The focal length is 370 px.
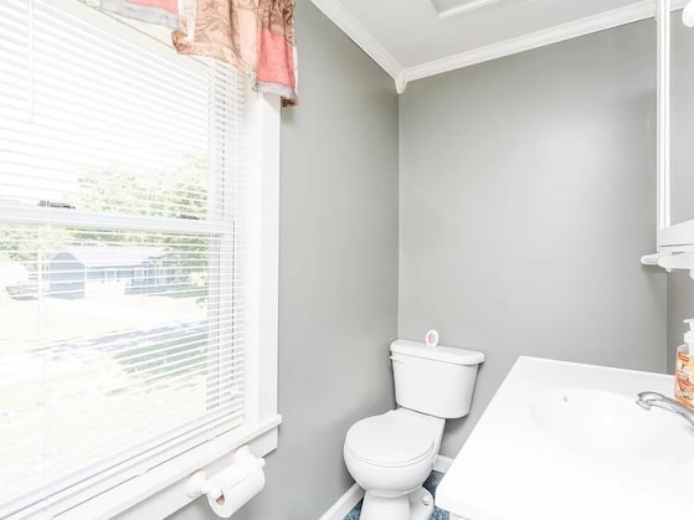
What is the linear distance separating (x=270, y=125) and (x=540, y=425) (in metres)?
1.28

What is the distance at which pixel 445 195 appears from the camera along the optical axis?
7.21ft

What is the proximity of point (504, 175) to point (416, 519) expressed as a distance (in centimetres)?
178

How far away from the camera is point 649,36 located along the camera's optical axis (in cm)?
173

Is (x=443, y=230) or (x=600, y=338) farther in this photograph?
(x=443, y=230)

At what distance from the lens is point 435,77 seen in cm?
223

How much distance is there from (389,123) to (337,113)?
1.84 feet

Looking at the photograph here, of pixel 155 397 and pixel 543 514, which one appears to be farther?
pixel 155 397

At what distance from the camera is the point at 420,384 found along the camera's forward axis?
206 centimetres

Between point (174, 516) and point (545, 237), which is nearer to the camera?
point (174, 516)

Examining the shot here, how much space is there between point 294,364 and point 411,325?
96 centimetres

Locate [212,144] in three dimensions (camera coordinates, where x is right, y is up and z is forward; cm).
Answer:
(-45, 39, 126)

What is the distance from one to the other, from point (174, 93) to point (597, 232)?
190 cm

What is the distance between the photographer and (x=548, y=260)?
1936 mm

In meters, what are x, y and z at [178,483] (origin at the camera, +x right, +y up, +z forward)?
(-0.49, -0.64, 1.06)

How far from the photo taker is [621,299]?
178 cm

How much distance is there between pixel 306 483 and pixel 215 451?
604mm

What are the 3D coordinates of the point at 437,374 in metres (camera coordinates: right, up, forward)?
(0.48, -0.61, 2.02)

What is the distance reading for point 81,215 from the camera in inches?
35.9

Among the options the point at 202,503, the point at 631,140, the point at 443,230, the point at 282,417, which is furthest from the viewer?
the point at 443,230

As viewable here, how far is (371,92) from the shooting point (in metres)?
2.04

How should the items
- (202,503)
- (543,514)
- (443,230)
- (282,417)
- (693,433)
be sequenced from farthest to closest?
1. (443,230)
2. (282,417)
3. (202,503)
4. (693,433)
5. (543,514)

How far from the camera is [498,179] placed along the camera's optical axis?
2.05 meters
